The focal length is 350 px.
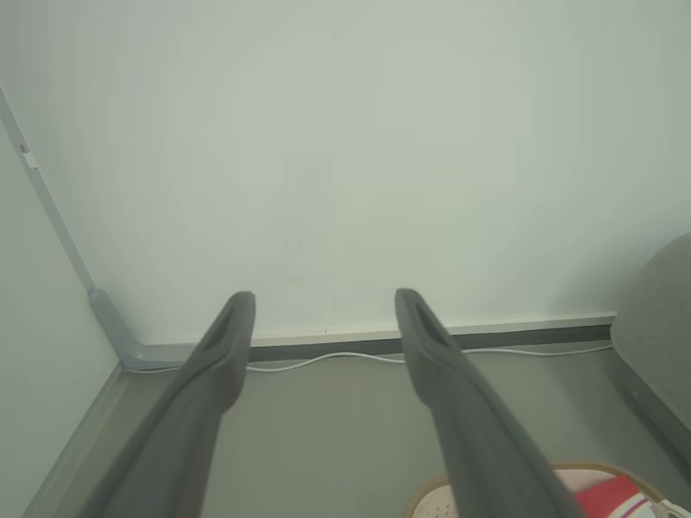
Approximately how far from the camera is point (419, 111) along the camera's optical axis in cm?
53.6

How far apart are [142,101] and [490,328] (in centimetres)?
76.4

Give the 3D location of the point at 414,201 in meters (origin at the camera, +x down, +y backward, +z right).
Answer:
(-0.098, -0.611, 0.120)

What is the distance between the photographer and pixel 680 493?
19.41 inches

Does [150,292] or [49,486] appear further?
[150,292]

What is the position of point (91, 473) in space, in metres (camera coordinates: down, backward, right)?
(0.382, -0.571, -0.452)

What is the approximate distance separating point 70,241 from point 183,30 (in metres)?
0.409

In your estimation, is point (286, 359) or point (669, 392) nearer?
point (669, 392)

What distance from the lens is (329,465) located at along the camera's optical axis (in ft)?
1.871

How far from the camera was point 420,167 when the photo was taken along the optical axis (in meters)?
0.580

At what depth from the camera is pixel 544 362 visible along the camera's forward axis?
0.741 meters

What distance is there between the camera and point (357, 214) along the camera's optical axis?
62.0 cm

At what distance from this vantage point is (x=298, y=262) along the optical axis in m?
0.667

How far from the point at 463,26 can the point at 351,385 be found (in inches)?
25.02

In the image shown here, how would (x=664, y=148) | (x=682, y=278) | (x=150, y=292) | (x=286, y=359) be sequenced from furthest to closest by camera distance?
(x=286, y=359) → (x=150, y=292) → (x=664, y=148) → (x=682, y=278)

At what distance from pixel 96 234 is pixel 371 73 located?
551 mm

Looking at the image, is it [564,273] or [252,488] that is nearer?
[252,488]

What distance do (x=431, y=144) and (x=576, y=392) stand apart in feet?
1.800

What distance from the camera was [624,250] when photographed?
676mm

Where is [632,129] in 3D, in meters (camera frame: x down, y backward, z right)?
(-0.205, -0.556, 0.452)

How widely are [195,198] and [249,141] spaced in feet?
0.461

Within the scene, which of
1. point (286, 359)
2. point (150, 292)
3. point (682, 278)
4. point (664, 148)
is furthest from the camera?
point (286, 359)

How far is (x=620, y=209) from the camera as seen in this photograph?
0.630 metres
